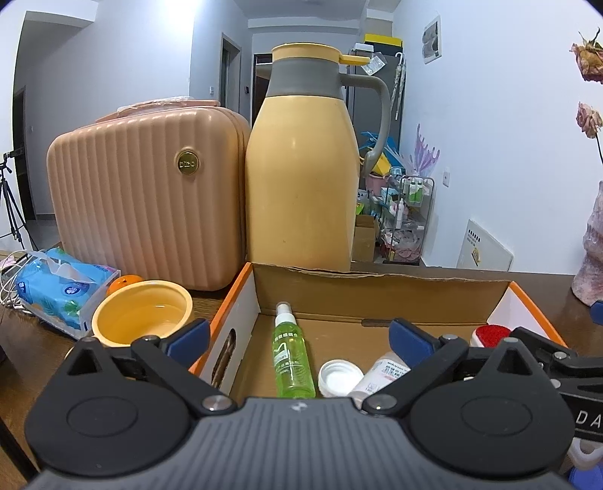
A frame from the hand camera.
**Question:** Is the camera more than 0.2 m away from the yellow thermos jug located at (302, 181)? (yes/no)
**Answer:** yes

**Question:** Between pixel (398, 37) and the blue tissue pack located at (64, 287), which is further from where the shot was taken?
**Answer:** Pixel (398, 37).

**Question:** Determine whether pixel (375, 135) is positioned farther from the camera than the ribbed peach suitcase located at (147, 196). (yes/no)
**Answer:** yes

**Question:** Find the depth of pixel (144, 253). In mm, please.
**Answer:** It's about 323 mm away.

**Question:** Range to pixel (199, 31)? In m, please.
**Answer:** Maybe 1.939 m.

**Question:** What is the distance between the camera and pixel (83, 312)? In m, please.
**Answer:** 0.238 m from the camera.

